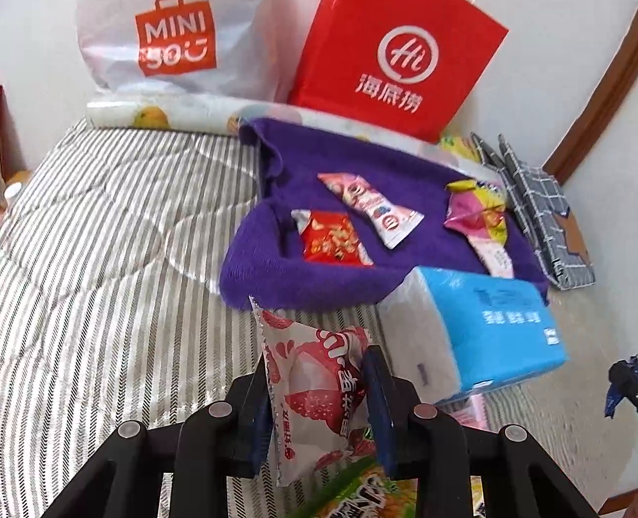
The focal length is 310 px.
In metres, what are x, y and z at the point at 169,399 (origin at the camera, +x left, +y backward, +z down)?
(0.082, -0.139, 0.075)

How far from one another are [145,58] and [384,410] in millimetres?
374

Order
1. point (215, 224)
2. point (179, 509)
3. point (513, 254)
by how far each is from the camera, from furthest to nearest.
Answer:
point (513, 254)
point (215, 224)
point (179, 509)

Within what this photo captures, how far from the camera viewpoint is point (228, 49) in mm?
259

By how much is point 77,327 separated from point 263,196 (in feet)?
0.551

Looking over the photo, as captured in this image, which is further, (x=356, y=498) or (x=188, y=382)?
(x=188, y=382)

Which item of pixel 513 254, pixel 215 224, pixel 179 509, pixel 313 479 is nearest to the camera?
pixel 179 509

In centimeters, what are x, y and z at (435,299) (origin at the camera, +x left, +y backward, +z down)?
(-7.1, -17.3, 2.4)

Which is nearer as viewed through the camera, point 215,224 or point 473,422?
point 473,422

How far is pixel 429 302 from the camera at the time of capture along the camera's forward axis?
0.175 metres

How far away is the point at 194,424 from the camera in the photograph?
0.065 meters

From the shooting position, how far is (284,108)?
0.314 m

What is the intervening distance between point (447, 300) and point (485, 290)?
4.3 centimetres

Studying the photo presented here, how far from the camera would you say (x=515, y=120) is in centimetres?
52.7

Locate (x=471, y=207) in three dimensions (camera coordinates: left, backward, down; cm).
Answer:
(-17.8, -32.3, -6.2)

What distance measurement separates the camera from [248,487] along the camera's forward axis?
12.1 centimetres

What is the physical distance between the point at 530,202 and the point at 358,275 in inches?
15.76

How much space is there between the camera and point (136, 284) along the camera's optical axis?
0.579 feet

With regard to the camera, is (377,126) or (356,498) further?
(377,126)

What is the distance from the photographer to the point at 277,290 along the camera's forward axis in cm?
18.7

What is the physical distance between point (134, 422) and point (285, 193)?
240 millimetres

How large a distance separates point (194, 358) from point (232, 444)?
109 millimetres

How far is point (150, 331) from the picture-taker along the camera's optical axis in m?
0.160
